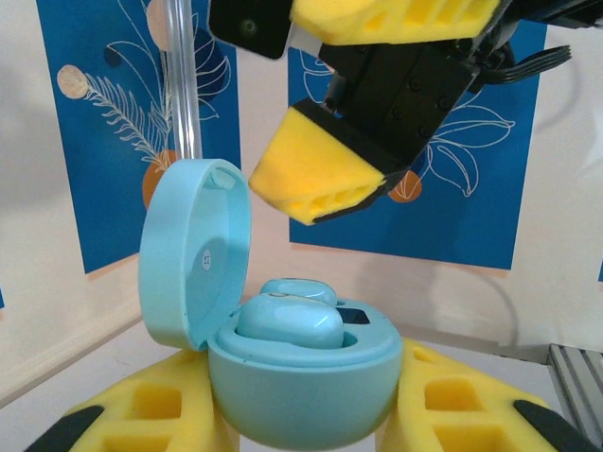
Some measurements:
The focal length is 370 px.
1. Depth estimate for the charging case seen at <301, 382>, please. [mm] Roughly is fine.
58
2. Find the distance between the surface at <467, 81> and the camera. [mm] Roughly is fine.
147
3. distance from camera to the surface at <180, 226>? [mm] Roughly is fine.
61
4. The surface at <567, 242> and the wireless bluetooth earbuds seen at <287, 323>: which is further from the camera?
surface at <567, 242>
5. How far do you reckon the wireless bluetooth earbuds seen at <287, 323> is from the charging case seen at <301, 382>? [mm] Roughly is fine.
11
6. What depth would a depth sensor at the camera report for the surface at <343, 388>? [mm] Roughly is fine.
59
